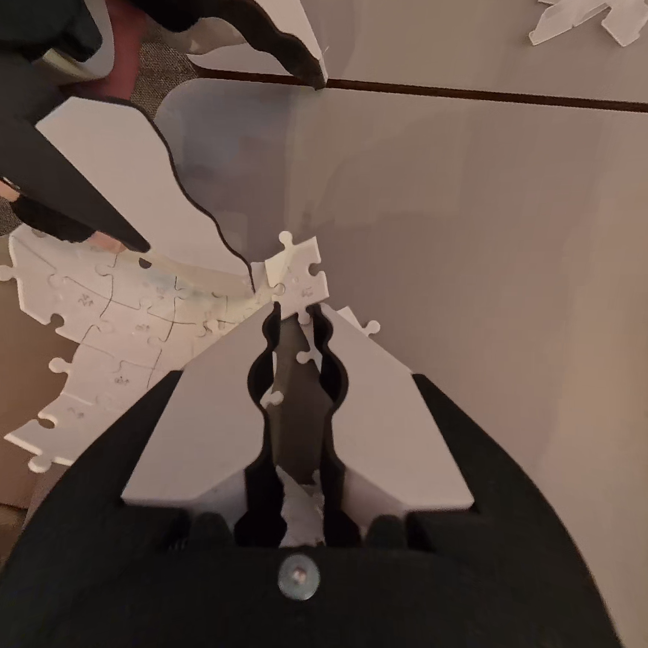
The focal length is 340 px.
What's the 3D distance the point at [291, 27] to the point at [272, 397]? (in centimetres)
Approx. 15.0 cm.
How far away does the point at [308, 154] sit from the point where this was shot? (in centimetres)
Approx. 17.3 cm.
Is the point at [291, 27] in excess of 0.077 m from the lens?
Yep.
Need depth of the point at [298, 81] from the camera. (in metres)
Approx. 0.192 m.
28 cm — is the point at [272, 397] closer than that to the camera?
Yep.
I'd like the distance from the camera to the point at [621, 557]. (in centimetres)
Approx. 12.7 cm.
